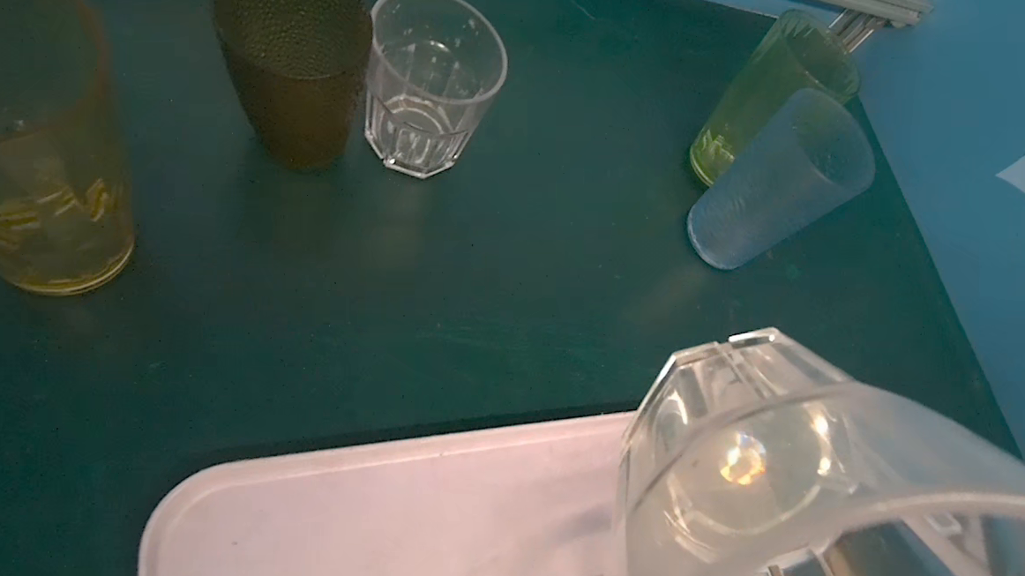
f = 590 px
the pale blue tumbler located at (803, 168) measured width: 7.2 cm.
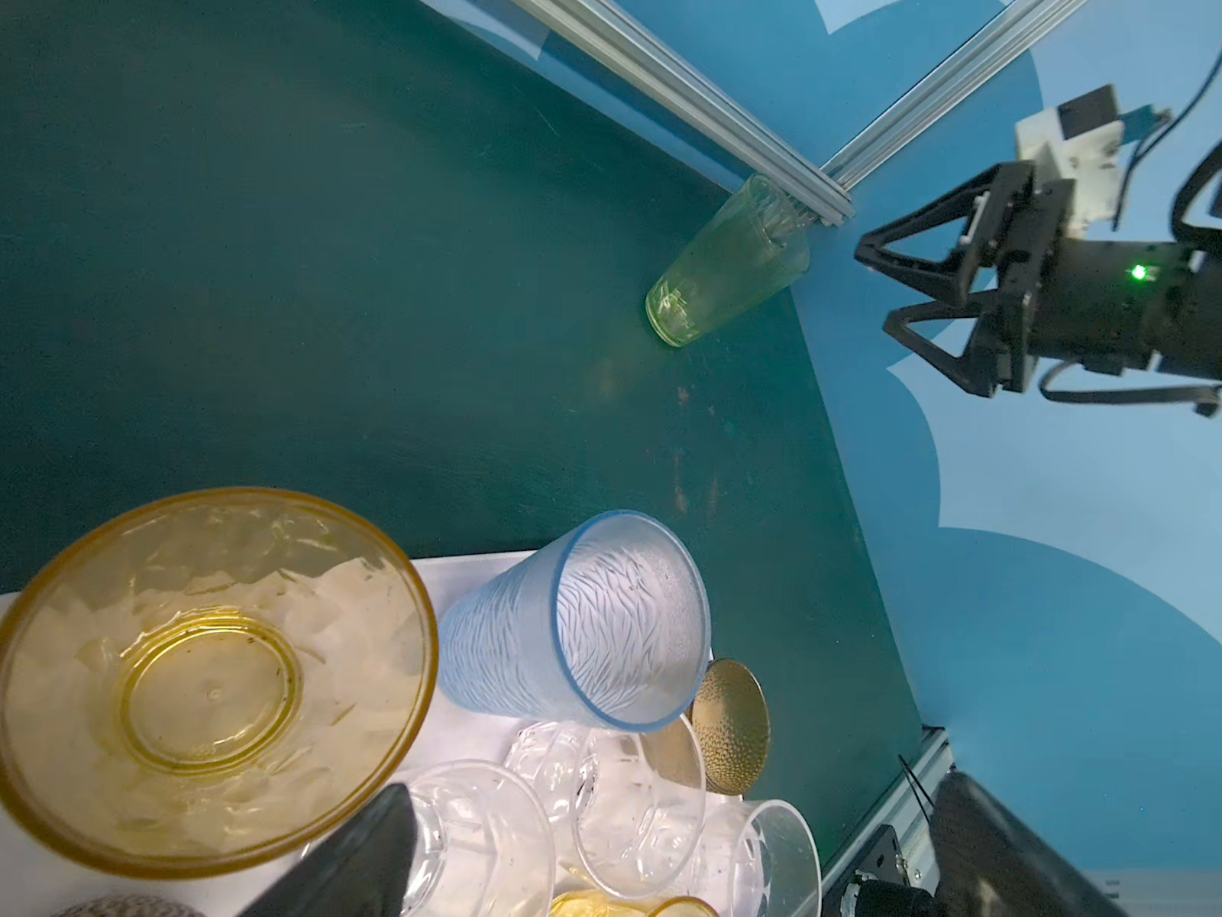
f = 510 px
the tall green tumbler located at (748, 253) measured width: 8.2 cm.
